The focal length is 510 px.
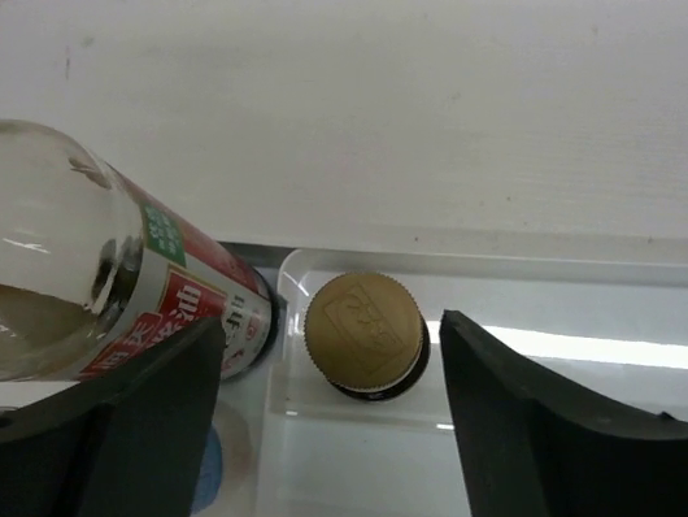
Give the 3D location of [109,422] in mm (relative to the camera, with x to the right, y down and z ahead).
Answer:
(-36, 26, 79)

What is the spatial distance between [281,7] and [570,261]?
23.8 centimetres

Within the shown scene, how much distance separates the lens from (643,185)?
0.900ft

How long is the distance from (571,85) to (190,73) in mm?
234

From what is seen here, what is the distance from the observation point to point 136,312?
0.441 feet

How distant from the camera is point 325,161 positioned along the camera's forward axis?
0.985 ft

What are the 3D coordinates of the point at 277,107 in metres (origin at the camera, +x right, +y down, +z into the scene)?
(-0.041, -0.092, 0.313)

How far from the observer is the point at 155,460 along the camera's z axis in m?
0.10

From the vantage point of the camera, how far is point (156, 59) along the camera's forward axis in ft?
1.09

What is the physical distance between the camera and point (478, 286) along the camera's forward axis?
26.9cm

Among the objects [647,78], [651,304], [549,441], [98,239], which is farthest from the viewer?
[647,78]

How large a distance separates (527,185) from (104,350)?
232 mm

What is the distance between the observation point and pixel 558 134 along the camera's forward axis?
28.7 cm

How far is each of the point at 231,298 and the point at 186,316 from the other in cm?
3.7

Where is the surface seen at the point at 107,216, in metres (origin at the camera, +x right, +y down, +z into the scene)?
(-0.056, -0.010, 0.121)

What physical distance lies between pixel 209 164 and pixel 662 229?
257mm

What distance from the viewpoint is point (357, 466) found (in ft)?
0.84

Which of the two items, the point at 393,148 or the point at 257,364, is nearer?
the point at 257,364

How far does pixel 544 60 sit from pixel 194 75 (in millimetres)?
216

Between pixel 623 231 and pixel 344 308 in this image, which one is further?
pixel 623 231

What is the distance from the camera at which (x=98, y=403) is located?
83mm

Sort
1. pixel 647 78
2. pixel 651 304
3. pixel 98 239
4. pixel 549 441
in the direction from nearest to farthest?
1. pixel 549 441
2. pixel 98 239
3. pixel 651 304
4. pixel 647 78
